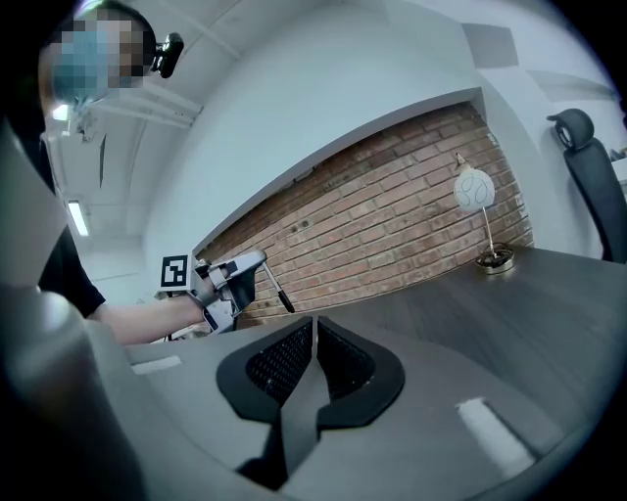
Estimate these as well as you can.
the surface at 294,241 distance from lens ... 0.779 m
the surface at 366,310-the surface at 245,354 closer to camera ... The surface at 245,354
distance camera to the surface at 298,120 ... 0.561 m
the surface at 381,152 distance to camera ... 0.558 m
